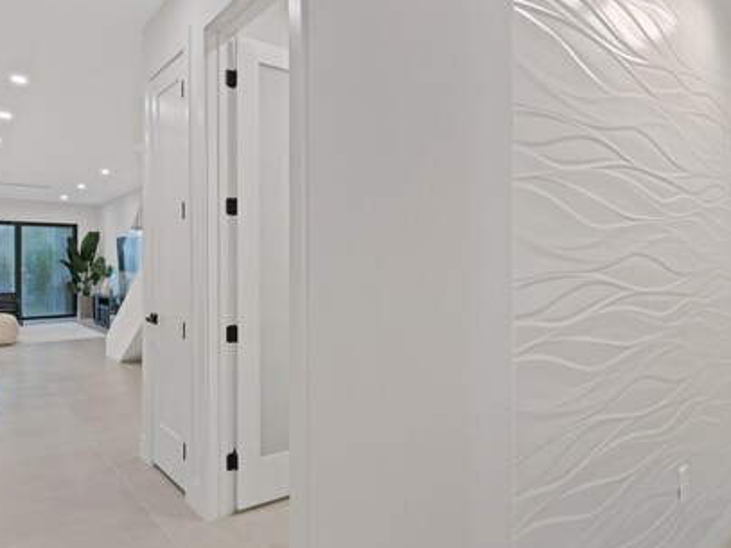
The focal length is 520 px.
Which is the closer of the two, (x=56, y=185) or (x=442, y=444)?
(x=442, y=444)

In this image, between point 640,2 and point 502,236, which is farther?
point 640,2

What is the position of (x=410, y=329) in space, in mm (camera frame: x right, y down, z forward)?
(128, 155, 1449)

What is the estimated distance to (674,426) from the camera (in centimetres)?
188

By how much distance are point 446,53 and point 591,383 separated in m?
0.99

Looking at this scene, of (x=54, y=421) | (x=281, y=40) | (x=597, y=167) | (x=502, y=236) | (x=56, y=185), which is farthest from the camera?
(x=56, y=185)

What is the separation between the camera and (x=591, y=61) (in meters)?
1.44

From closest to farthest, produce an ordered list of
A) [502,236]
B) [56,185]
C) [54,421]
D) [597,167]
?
[502,236] → [597,167] → [54,421] → [56,185]

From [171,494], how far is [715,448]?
2.67 meters

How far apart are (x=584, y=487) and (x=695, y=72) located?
171cm

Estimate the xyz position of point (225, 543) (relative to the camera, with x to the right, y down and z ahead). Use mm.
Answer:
(-617, 1195, 2363)

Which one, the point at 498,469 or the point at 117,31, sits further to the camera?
the point at 117,31

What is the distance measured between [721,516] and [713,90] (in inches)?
74.6

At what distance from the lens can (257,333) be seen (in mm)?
2676

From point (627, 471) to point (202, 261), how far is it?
2021 millimetres

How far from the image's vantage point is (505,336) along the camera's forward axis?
1206mm

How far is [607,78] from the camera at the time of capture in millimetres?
1513

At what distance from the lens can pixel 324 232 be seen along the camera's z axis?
1.76 metres

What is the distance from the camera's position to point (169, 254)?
301 cm

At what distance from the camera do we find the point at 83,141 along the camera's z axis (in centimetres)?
669

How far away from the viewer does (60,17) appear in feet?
11.0

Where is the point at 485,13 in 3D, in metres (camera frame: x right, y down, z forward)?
(0.29, -0.62, 1.22)

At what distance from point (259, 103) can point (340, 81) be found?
118 centimetres
